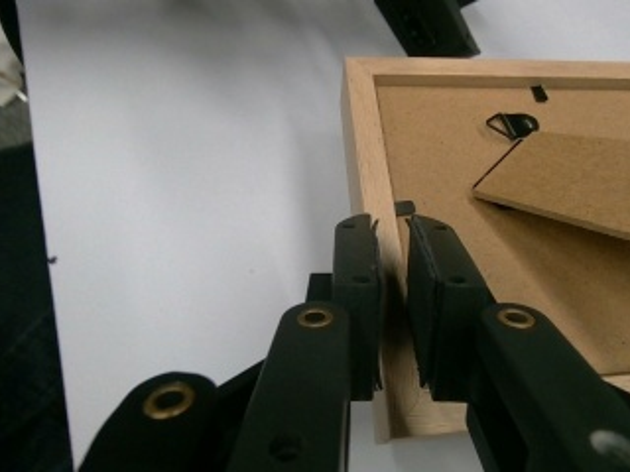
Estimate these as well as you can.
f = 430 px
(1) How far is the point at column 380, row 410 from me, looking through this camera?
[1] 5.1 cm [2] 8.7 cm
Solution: [2] 8.7 cm
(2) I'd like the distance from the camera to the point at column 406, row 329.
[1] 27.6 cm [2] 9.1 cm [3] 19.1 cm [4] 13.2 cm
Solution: [2] 9.1 cm
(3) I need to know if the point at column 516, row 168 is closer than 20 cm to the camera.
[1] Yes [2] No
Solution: [1] Yes
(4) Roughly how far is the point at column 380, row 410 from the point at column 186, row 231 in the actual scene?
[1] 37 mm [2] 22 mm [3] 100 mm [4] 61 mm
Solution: [3] 100 mm
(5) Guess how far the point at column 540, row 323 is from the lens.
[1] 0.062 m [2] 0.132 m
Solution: [1] 0.062 m
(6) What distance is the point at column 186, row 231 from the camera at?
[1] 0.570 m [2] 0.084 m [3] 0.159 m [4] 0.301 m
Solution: [3] 0.159 m
